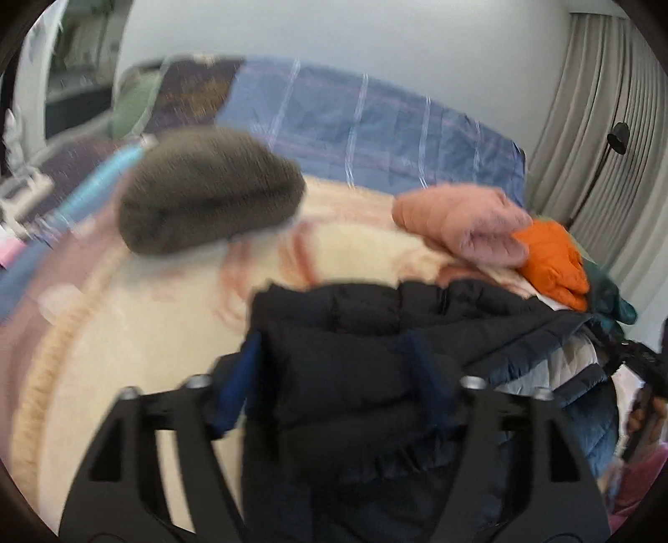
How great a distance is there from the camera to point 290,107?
896mm

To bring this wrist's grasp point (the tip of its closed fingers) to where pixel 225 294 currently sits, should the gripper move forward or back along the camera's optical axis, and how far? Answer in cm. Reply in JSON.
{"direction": "forward", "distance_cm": 11.2}

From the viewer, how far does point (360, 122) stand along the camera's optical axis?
3.126ft

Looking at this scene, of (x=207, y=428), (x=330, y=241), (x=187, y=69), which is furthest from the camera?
(x=187, y=69)

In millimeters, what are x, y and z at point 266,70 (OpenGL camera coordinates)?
(-295, 847, -850)

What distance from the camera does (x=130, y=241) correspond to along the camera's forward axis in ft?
0.795

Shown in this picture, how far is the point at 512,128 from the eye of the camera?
1163 mm

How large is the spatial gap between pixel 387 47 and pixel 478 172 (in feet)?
2.590

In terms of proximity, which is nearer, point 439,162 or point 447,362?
point 447,362

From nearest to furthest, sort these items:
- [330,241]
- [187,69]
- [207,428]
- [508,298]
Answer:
[207,428], [508,298], [330,241], [187,69]

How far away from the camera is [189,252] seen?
0.286 meters

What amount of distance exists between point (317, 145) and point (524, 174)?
117.4 centimetres

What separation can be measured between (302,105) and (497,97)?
3.854ft

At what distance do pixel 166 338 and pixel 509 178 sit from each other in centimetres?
151.7

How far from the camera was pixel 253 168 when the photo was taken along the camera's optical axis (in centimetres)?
27.6

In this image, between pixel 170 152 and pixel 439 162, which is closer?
pixel 170 152

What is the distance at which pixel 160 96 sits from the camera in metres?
0.785

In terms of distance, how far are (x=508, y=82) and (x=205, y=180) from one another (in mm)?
1748

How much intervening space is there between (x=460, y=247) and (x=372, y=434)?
1.281ft

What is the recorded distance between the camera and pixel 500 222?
40.0cm

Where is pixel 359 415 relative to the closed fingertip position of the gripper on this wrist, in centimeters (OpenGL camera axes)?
(1.1, -2.8, 3.7)

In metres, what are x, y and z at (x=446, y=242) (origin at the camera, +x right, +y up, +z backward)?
(0.201, 0.043, -0.429)

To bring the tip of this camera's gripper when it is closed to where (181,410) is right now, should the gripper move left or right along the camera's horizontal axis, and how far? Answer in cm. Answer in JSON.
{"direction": "left", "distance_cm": 4.4}

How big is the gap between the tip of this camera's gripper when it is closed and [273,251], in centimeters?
20.1

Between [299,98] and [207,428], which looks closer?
[207,428]

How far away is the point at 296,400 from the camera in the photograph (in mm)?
96

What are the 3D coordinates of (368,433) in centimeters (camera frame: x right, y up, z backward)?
(1.4, -6.7, -8.6)
